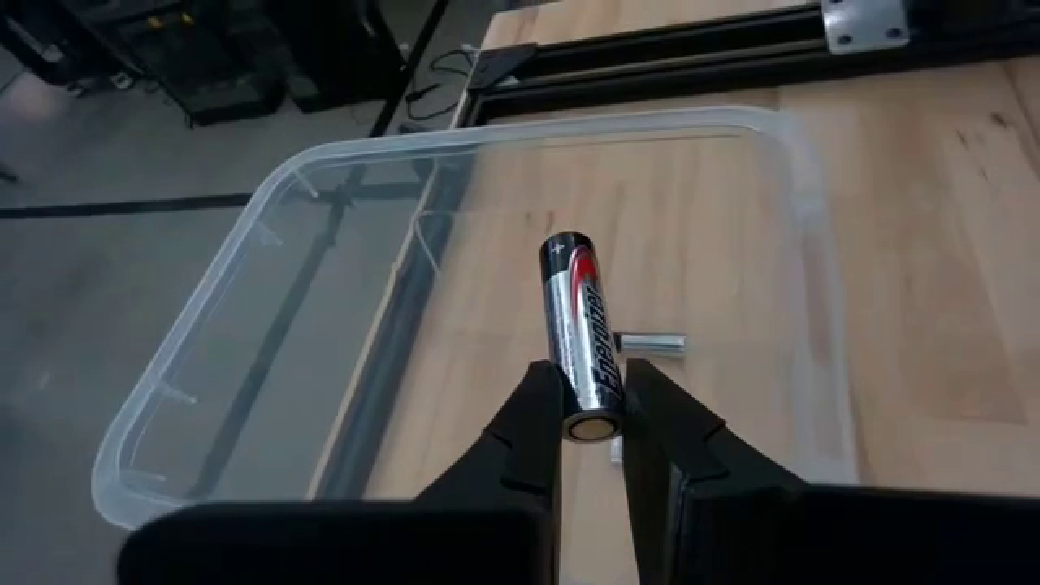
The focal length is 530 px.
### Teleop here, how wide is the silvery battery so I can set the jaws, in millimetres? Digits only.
13

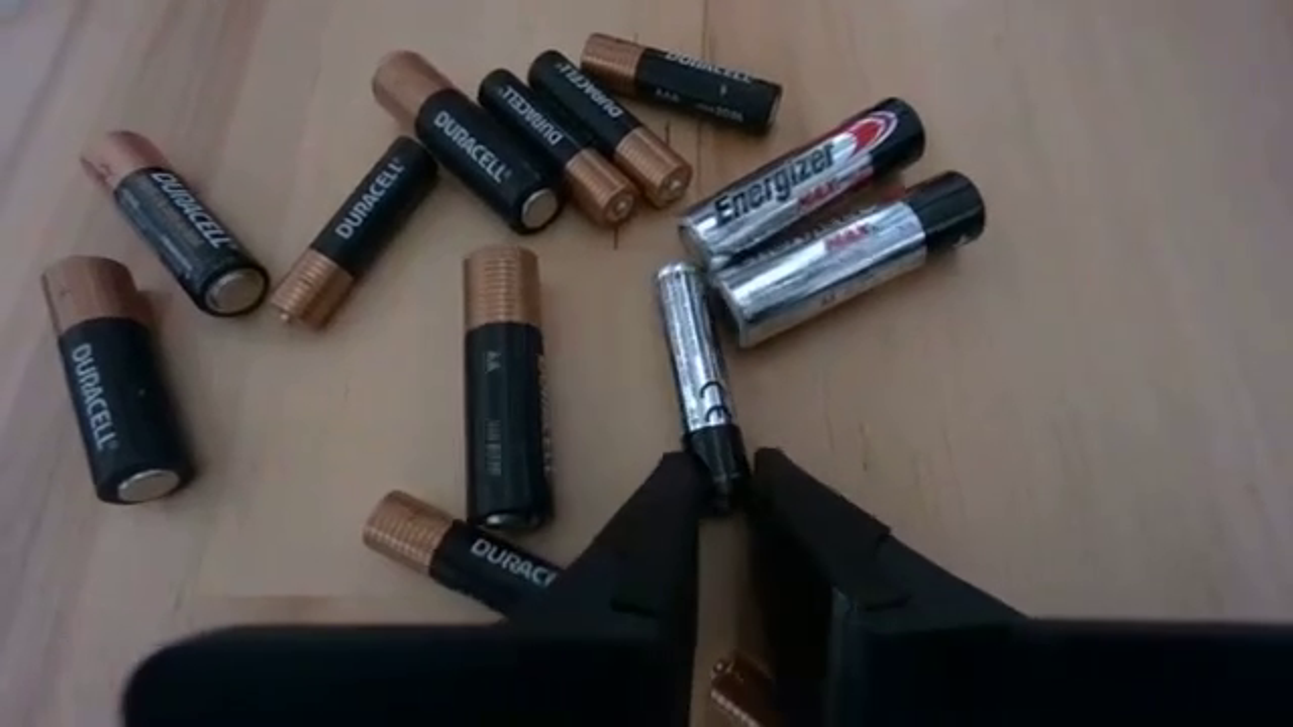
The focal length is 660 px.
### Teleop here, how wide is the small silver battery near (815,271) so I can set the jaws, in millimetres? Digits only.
12

